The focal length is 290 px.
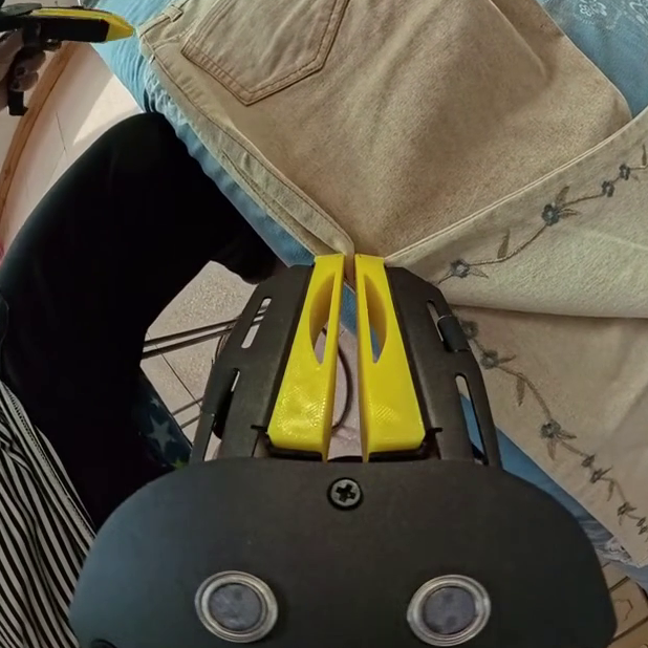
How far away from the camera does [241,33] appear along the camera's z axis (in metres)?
0.176

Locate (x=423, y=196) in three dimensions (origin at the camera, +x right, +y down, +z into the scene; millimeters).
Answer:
(61, -77, 162)

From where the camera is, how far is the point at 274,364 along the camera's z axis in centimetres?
7.8

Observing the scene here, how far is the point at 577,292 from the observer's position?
0.136m

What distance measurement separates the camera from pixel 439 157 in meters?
0.155

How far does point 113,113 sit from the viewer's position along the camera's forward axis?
0.946 meters

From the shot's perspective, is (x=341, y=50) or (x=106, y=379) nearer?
(x=341, y=50)

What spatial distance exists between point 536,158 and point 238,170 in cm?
20.3

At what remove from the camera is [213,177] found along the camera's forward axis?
228 mm

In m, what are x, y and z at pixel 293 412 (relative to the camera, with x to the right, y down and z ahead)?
(-0.007, 0.021, 0.070)

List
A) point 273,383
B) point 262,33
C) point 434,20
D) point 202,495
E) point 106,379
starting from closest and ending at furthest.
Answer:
point 202,495 → point 273,383 → point 434,20 → point 262,33 → point 106,379

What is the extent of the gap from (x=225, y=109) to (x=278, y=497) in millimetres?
252

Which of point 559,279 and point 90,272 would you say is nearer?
point 559,279

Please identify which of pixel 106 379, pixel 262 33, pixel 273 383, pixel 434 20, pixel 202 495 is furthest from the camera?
pixel 106 379

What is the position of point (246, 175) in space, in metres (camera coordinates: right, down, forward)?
(-0.056, -0.101, 0.183)

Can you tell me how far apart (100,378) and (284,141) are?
264 millimetres

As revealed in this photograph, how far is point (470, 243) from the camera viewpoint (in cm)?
15.5

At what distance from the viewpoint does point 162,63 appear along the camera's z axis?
18.8 centimetres

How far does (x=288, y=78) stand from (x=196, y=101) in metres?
0.081

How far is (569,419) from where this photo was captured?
0.484 ft

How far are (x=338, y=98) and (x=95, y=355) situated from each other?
0.302m

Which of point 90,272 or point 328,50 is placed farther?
point 90,272

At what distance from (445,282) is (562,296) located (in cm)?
7.6
